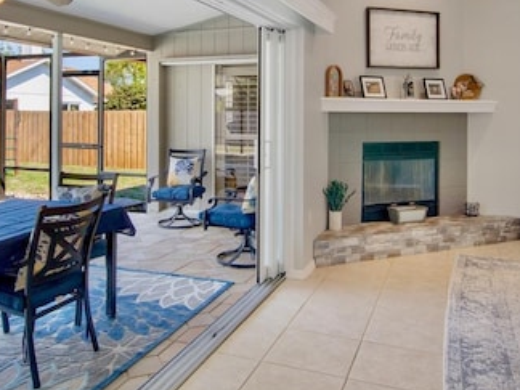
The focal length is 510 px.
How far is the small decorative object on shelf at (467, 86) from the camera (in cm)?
539.5
